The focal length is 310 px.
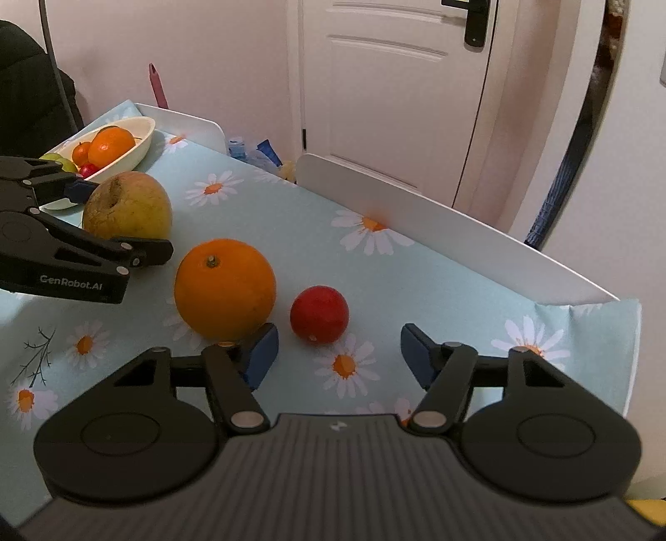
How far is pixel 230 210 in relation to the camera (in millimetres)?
246

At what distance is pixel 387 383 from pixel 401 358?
1.7 centimetres

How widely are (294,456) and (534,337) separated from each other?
18.0 cm

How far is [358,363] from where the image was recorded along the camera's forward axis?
0.527 ft

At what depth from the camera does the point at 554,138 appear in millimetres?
174

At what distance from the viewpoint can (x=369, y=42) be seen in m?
0.921

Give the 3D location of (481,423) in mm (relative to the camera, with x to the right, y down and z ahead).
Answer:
(30, 34, 53)

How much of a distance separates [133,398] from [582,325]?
219 millimetres

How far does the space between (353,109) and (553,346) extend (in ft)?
3.936

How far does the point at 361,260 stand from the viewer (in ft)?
0.687

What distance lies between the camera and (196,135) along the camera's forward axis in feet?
1.056

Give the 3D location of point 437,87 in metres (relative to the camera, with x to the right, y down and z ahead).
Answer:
(0.339, -0.577, 0.895)

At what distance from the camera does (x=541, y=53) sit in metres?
0.605

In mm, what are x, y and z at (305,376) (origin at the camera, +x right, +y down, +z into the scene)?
(-17, 62, 155)

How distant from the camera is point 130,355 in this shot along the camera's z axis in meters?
0.154

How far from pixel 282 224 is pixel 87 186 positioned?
16.4 centimetres

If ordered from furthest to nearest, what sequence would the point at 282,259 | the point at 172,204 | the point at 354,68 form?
the point at 354,68 → the point at 172,204 → the point at 282,259

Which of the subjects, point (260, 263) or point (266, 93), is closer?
point (260, 263)

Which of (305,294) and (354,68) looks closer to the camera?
(305,294)

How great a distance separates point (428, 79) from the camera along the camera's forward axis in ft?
2.932

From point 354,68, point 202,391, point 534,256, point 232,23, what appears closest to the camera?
point 202,391

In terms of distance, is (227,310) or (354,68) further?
(354,68)

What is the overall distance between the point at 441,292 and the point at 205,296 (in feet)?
0.461
